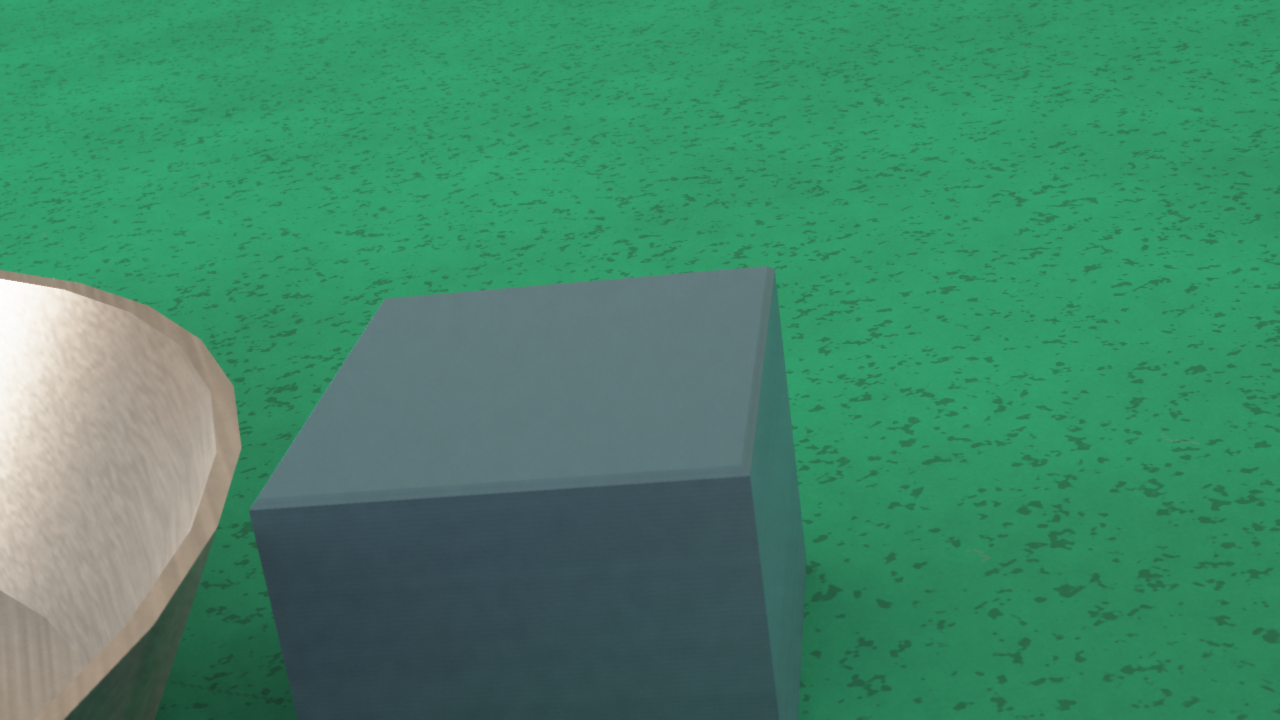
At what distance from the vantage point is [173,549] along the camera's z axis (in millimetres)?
234

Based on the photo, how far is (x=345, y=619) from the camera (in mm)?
211

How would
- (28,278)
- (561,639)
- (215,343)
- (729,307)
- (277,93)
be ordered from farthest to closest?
1. (277,93)
2. (215,343)
3. (28,278)
4. (729,307)
5. (561,639)

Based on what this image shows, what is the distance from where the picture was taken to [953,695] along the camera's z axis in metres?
0.238

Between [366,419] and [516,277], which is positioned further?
[516,277]

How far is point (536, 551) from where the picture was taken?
205 millimetres

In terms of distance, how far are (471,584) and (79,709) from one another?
0.155 feet

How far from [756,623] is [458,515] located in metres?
0.035

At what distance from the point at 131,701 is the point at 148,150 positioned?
387 millimetres

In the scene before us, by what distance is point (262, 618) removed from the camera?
0.919ft

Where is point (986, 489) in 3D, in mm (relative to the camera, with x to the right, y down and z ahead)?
(53, 20, 288)

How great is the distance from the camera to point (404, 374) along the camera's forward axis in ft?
0.773

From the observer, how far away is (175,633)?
0.673 feet

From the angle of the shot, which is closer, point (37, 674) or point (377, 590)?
point (377, 590)

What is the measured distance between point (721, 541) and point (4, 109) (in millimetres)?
497

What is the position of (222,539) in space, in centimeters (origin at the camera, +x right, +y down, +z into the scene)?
(-6.8, 2.9, 30.7)

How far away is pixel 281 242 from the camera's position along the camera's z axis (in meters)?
0.453
